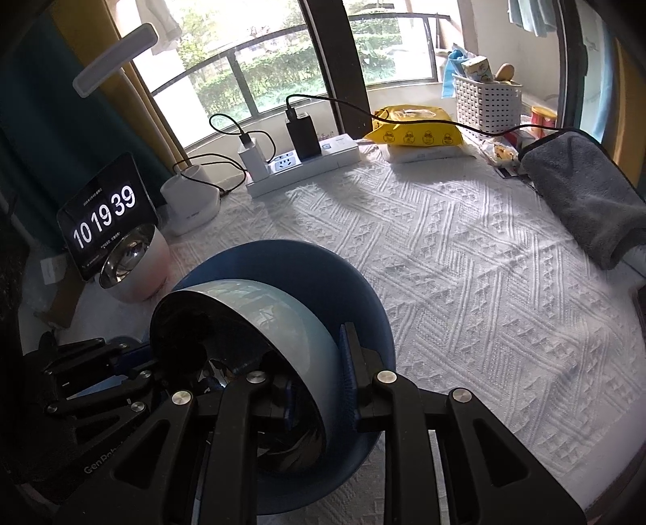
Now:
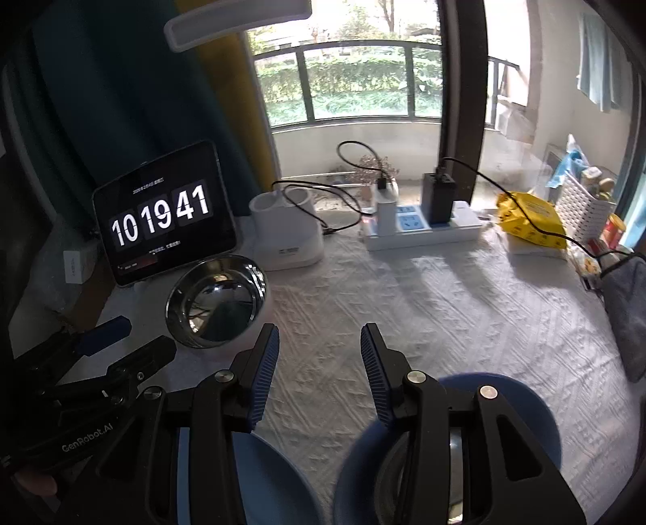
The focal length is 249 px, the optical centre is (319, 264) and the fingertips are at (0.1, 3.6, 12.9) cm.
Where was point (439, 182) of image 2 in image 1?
[294, 120]
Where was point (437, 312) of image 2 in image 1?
[301, 227]
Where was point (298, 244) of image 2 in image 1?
[199, 208]
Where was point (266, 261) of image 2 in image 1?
[178, 228]
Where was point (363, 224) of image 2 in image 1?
[247, 178]
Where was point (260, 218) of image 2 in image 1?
[168, 196]
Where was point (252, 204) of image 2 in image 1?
[162, 188]
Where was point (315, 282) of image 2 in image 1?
[208, 232]
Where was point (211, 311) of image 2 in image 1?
[132, 270]
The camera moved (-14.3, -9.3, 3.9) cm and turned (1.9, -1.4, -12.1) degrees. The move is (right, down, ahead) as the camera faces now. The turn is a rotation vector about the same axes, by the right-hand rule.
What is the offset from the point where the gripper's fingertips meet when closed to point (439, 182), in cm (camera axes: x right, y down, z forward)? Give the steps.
Same point in image 1: (294, 120)
Lens distortion: too large to triangulate
Estimated depth ≈ 28.5 cm
Right of the camera ≈ 15.6 cm
Down from the camera ≈ -10.6 cm
Offset = (right, down, depth) - fingertips = (15.6, -10.6, 28.5) - (0.1, 3.6, 12.9) = (15.5, -14.2, 15.6) cm
Between the fingers? no
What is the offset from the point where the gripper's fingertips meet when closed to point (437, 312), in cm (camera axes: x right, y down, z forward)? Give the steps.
Same point in image 1: (301, 227)
Lens distortion: too large to triangulate
Estimated depth ≈ 26.2 cm
Right of the camera ≈ 13.7 cm
Down from the camera ≈ 5.6 cm
Offset = (right, down, depth) - fingertips = (13.7, 5.6, 26.2) - (0.1, 3.6, 12.9) = (13.6, 2.0, 13.3) cm
Between the fingers? no
